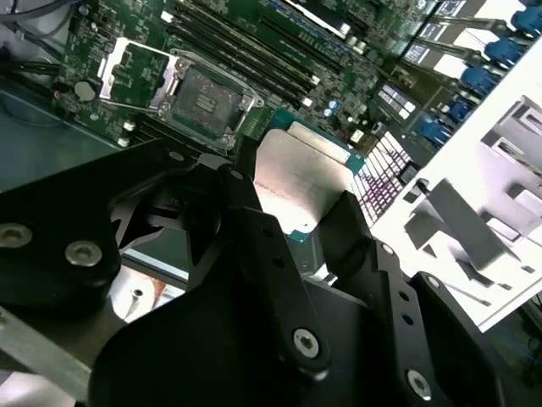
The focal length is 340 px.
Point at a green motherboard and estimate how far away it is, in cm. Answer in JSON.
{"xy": [200, 71], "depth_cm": 33.1}
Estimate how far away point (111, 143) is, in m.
0.370
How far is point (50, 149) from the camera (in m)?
0.313
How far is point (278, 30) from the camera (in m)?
0.309
